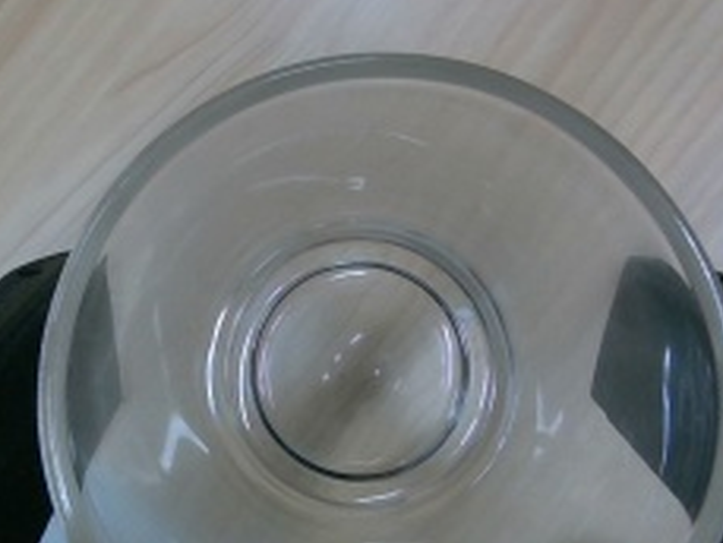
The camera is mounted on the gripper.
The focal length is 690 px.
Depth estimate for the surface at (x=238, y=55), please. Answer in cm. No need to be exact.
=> Depth: 22 centimetres.
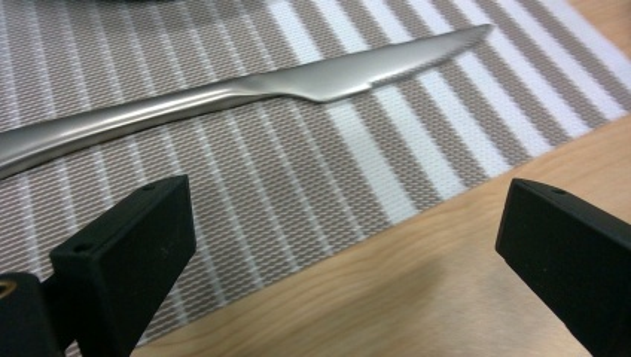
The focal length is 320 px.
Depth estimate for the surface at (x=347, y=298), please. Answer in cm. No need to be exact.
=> Depth: 11 centimetres.
